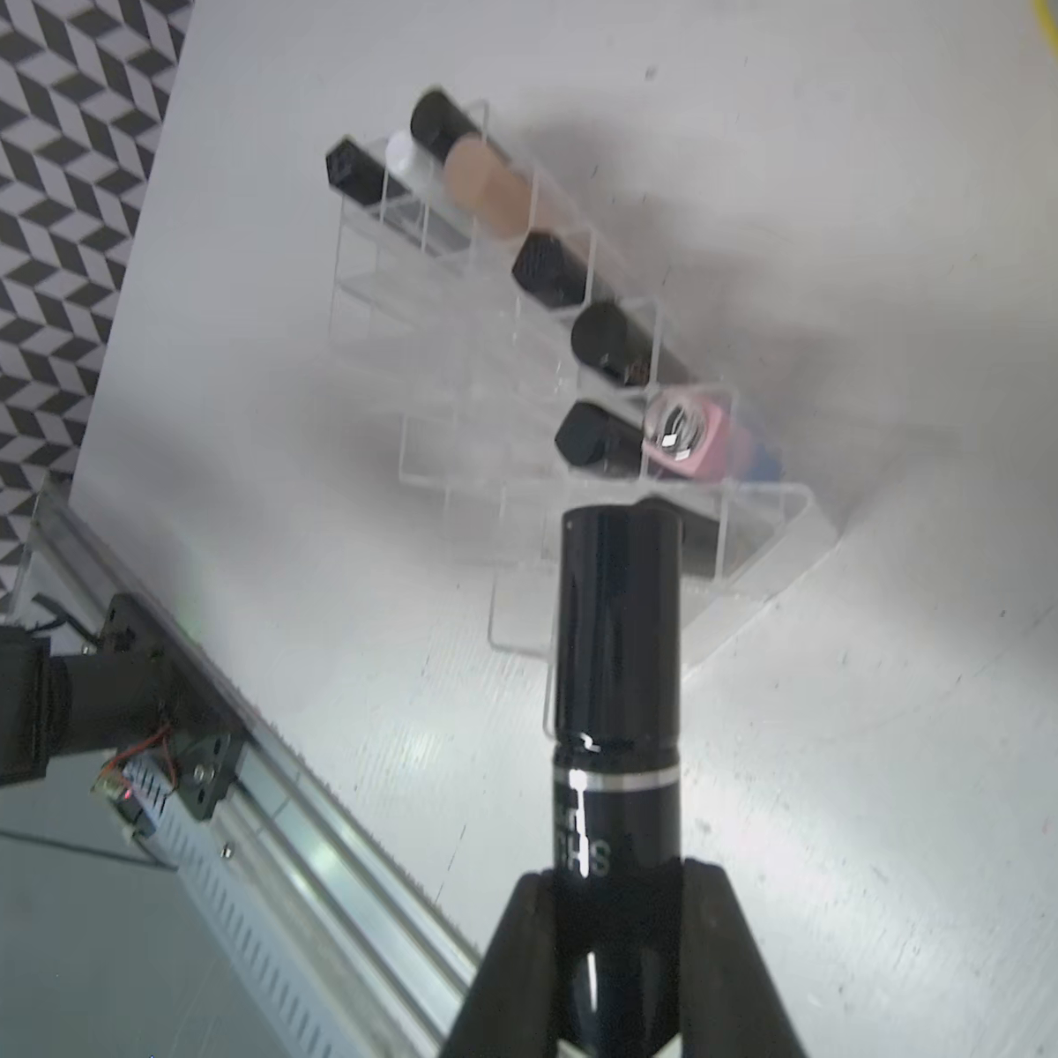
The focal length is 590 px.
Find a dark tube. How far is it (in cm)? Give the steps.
Position in the image: (619, 589)
Edge pixels: (554, 781), (678, 781)
Apparent span = 678 - 554 = 124 px
Real span ≈ 2.0 cm
Distance = focal length · real span / apparent span = 590 · 2.0 / 124 = 9.5 cm
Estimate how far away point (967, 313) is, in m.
0.199
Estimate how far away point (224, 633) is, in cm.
39.4
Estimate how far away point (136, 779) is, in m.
0.429
